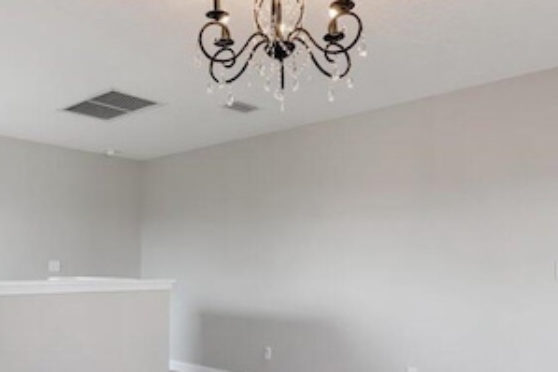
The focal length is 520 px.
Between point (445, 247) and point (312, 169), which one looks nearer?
point (445, 247)

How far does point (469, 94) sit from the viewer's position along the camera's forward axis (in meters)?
4.34

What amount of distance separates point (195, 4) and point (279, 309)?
10.4ft

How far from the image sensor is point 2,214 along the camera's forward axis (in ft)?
17.5

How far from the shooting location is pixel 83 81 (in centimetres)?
395

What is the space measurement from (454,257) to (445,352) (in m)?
0.75

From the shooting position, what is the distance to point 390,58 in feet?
12.2

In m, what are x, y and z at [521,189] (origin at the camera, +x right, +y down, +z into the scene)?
(1.69, 0.06, 4.00)

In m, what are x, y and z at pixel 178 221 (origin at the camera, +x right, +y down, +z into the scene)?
(-1.25, 0.45, 6.29)

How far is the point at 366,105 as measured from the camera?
4718 mm

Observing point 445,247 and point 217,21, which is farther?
point 445,247

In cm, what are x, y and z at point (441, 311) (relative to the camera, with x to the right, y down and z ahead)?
(126, 101, 421)

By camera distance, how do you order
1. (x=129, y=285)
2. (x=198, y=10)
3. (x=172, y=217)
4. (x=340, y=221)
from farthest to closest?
(x=172, y=217) > (x=340, y=221) > (x=129, y=285) > (x=198, y=10)

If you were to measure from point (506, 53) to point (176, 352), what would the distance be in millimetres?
4523

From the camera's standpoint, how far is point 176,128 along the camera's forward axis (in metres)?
5.28

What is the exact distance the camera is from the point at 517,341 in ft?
12.6

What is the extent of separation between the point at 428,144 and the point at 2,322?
3451 millimetres

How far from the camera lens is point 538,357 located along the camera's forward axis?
373 cm

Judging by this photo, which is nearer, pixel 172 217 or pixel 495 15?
pixel 495 15

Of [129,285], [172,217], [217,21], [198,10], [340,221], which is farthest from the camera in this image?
[172,217]

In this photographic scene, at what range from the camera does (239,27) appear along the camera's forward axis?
317cm

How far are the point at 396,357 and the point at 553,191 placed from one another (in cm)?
170

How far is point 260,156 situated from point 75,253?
8.21 ft
